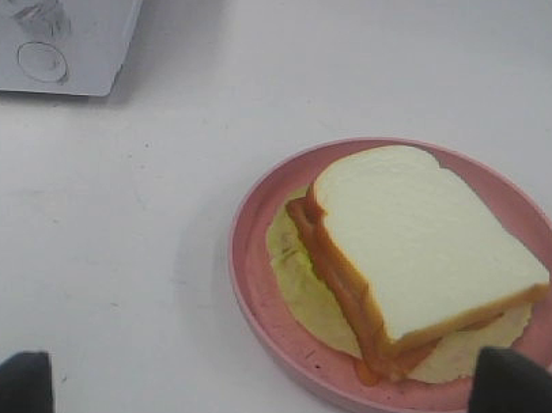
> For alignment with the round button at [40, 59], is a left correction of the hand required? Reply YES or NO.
YES
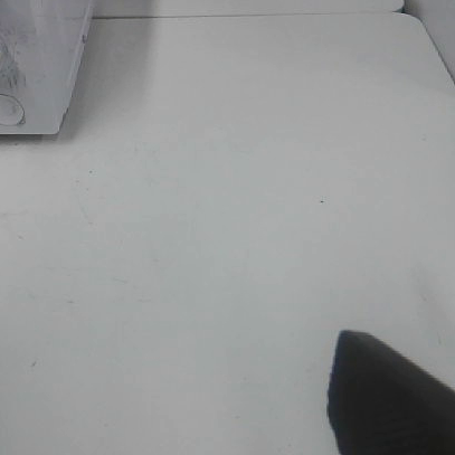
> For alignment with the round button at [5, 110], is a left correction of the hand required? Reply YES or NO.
YES
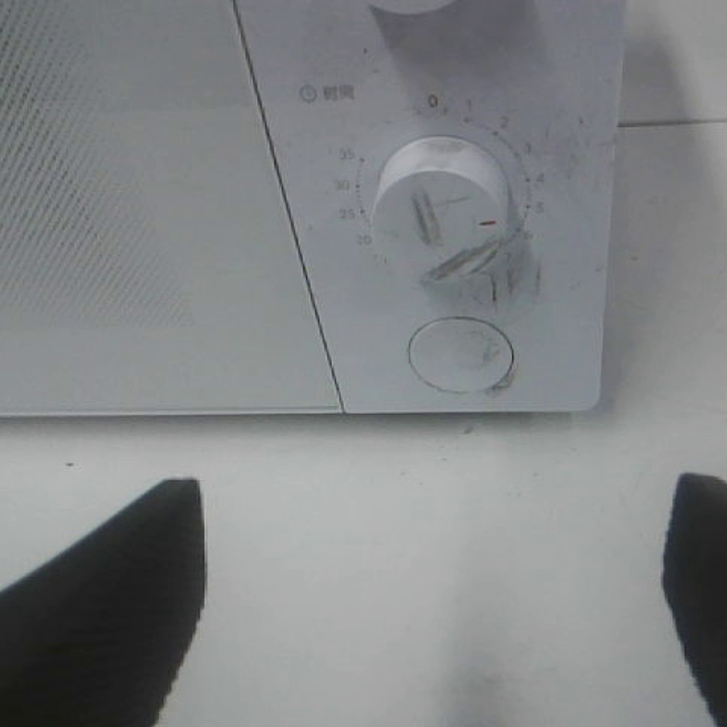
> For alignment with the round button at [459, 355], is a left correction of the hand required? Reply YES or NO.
NO
